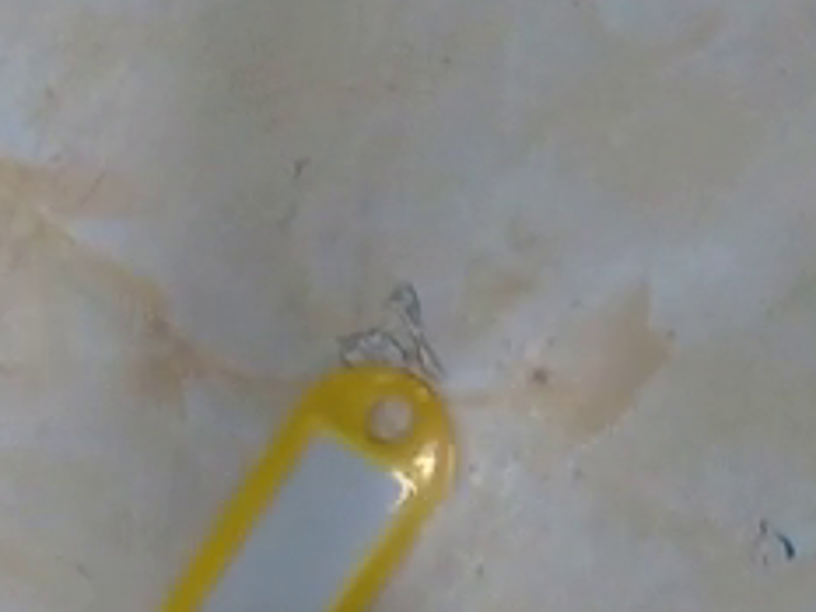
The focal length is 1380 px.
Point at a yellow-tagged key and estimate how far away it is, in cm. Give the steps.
Pixel: (320, 526)
Opposite edges: (239, 487), (379, 585)
Span in the image = √((379 − 239)² + (585 − 487)²) = 171 px
Real span ≈ 2.2 cm
Depth = focal length × real span ÷ span in the image = 1380 × 2.2 ÷ 171 = 17.8 cm
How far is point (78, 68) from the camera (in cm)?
15.7
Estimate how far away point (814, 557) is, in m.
0.18
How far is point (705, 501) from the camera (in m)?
0.17
